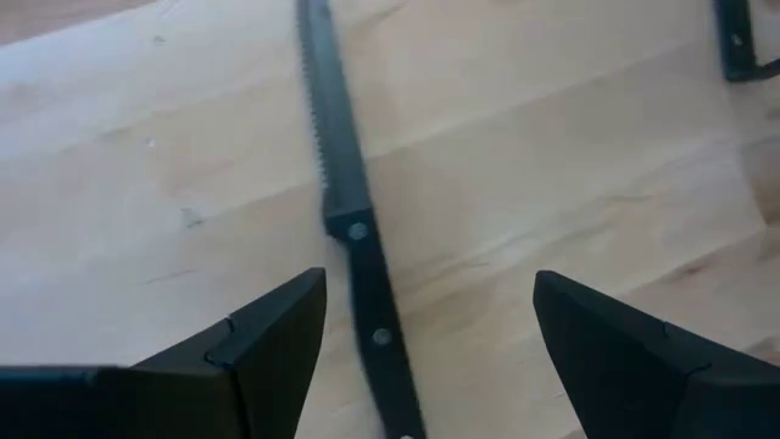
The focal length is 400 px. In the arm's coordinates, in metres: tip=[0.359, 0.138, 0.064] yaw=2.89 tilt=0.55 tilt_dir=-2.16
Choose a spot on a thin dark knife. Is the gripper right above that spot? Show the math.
Thin dark knife: at (365, 274)
Where the gripper would land: (396, 291)
Offset right in the image ≈ -0.013 m
Offset up in the image ≈ 0.006 m
Image right, in the arm's axes = (cos(yaw), sin(yaw)) = (cos(2.89), sin(2.89)) = (-0.969, 0.249)
Image up, in the arm's axes = (-sin(yaw), cos(yaw)) = (-0.249, -0.969)
Move = offset right × image right + offset up × image up = -0.013 × (-0.969, 0.249) + 0.006 × (-0.249, -0.969) = (0.011, -0.009) m
New position = tip + move = (0.359, 0.138) + (0.011, -0.009) = (0.370, 0.129) m
Length of the move = √(0.011² + (-0.009)²) = 0.014 m
Lined up (within 0.02 m)? 0.014 < 0.02, so yes
